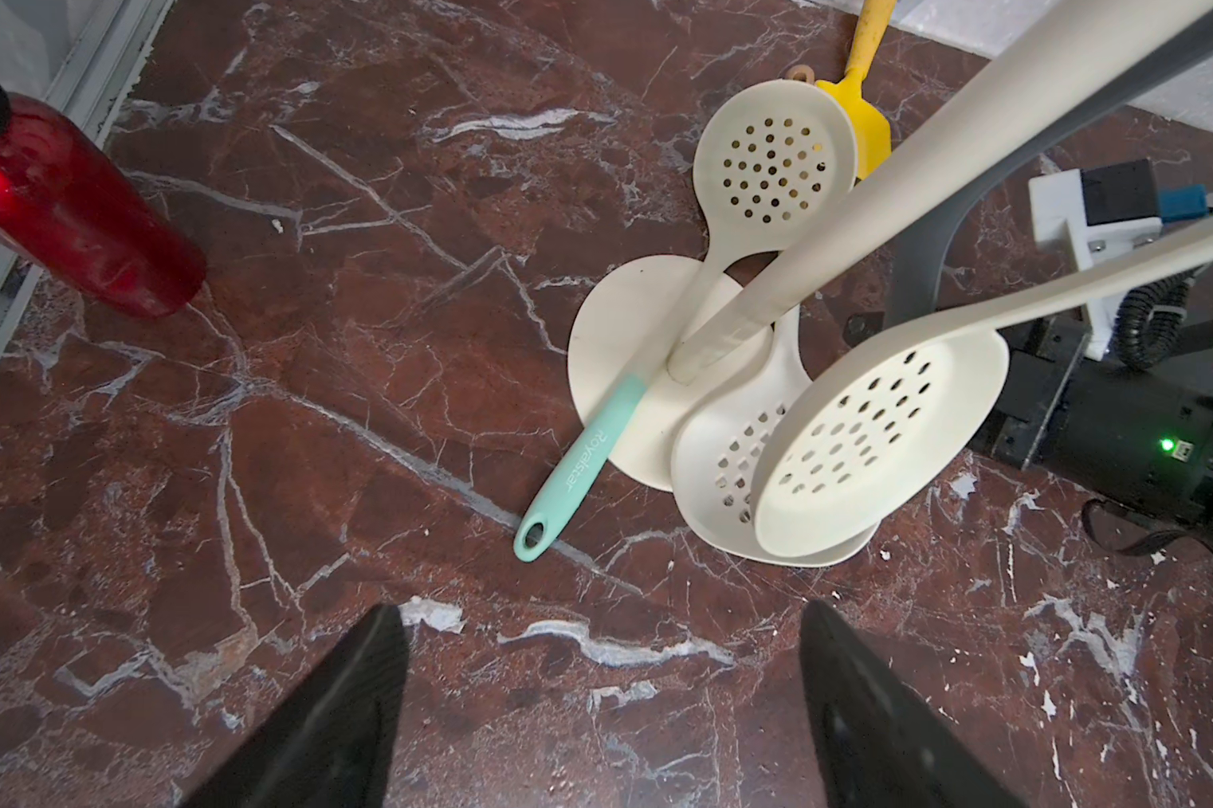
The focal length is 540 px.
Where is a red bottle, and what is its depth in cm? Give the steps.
Position in the image: (38, 189)
Opposite edges: (32, 258), (98, 150)
Apparent size = √((98 - 32)² + (258 - 150)²) = 127 px
Actual size ≈ 4.7 cm
Depth = focal length · actual size / apparent size = 540 · 4.7 / 127 = 20.0 cm
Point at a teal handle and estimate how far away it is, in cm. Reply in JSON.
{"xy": [570, 481], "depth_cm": 27.9}
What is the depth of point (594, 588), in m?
0.29
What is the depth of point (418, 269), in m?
0.32
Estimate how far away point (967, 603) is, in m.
0.33
